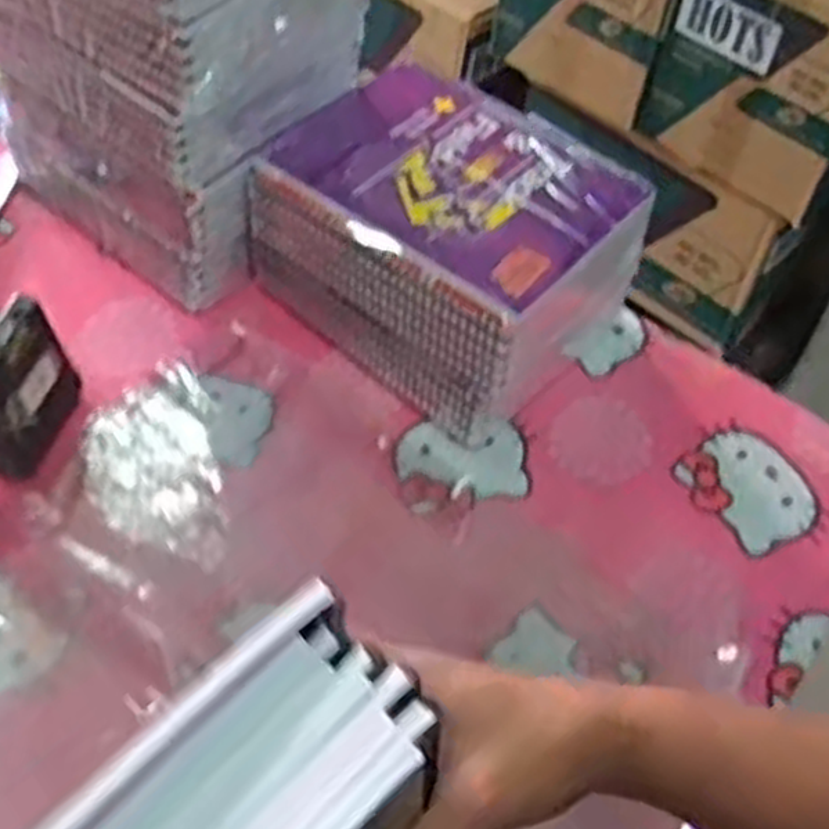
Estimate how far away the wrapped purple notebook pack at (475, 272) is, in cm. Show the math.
Edges: (297, 124), (580, 332)
Real size ≈ 22.8 cm
Size in the image = √((580 − 297)² + (332 − 124)²) = 351 px
Focal length ≈ 1050 px
Distance from the camera = focal length × real size ÷ size in the image = 1050 × 22.8 ÷ 351 = 68.2 cm
